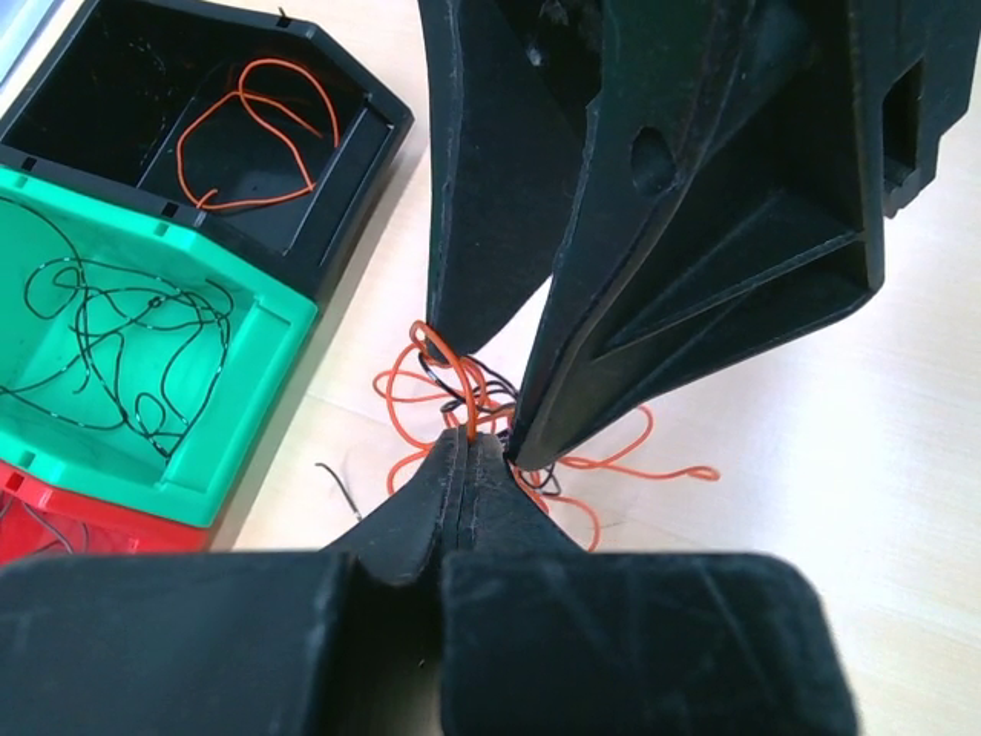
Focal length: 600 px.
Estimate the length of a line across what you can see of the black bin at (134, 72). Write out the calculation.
Actual span ≈ 18.6 cm
Opposite edges: (54, 50), (378, 189)
Span in the image = sqrt((378 - 54)^2 + (189 - 50)^2) = 353 px
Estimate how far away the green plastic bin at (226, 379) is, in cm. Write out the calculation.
Actual span ≈ 12.2 cm
Opposite edges: (74, 491), (165, 222)
Span in the image = sqrt((165 - 74)^2 + (491 - 222)^2) = 284 px
Depth = focal length * actual span / span in the image = 600 * 12.2 / 284 = 25.8 cm
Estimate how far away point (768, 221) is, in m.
0.103
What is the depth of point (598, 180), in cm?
8.7
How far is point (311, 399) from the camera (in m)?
0.318
